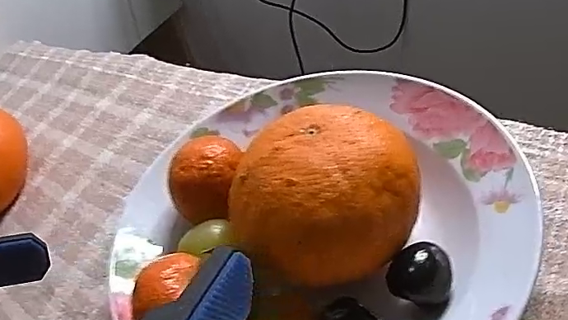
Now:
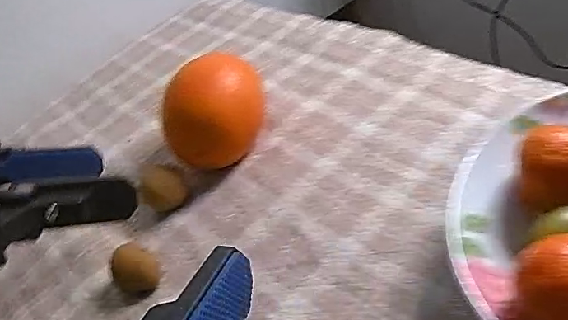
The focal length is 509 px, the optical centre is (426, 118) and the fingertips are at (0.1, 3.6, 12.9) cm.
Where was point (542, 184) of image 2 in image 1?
[182, 201]
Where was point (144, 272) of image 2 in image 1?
out of view
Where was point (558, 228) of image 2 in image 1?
[187, 246]
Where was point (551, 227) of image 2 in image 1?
[186, 244]
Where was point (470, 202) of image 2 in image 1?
[134, 225]
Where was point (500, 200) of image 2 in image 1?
[171, 218]
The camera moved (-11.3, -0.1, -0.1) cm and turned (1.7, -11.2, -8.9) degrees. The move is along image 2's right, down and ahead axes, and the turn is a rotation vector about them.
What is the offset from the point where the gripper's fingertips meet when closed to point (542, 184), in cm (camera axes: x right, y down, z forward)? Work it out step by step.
In image 1: (182, 201)
Lens distortion: too large to triangulate
Depth ≈ 20.6 cm
Right of the camera = (x - centre x) × depth / focal length = (542 - 426) × 20.6 / 509 = 4.7 cm
Down from the camera = (y - centre y) × depth / focal length = (184 - 118) × 20.6 / 509 = 2.7 cm
Offset = (right, down, depth) - fingertips = (4.7, 2.7, 20.6) - (0.1, 3.6, 12.9) = (4.6, -0.9, 7.7) cm
If I closed now, would that point be between the fingertips? no
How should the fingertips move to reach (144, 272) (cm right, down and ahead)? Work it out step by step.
In image 1: out of view, so can't triangulate
Depth ≈ 21.3 cm
Right of the camera ≈ -13.8 cm
Down from the camera ≈ 7.5 cm
Offset = (right, down, depth) - fingertips = (-13.8, 7.5, 21.3) - (0.1, 3.6, 12.9) = (-13.9, 3.9, 8.4) cm
If I closed now, would that point be between the fingertips? no
